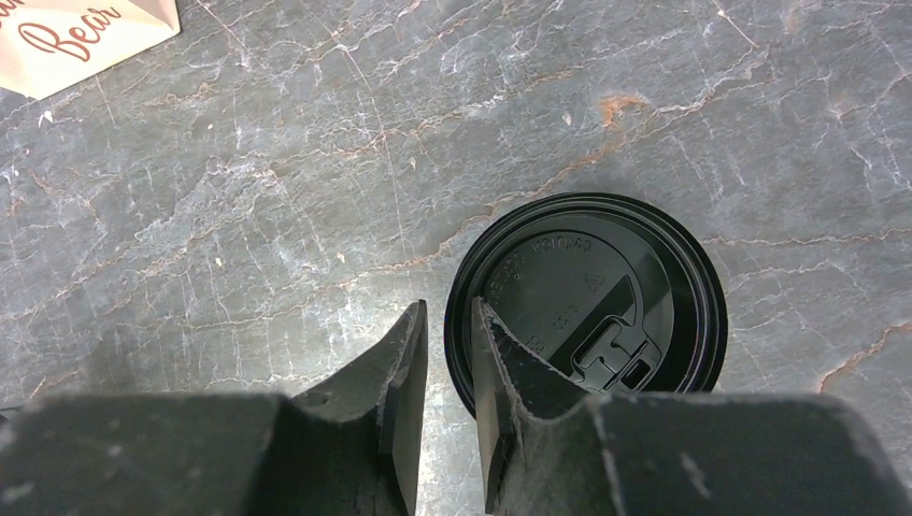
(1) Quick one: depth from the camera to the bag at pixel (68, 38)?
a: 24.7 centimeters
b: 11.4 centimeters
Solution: a
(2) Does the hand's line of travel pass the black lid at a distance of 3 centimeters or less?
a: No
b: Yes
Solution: a
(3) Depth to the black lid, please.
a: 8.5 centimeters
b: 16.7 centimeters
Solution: b
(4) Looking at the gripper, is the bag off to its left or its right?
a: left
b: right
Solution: a
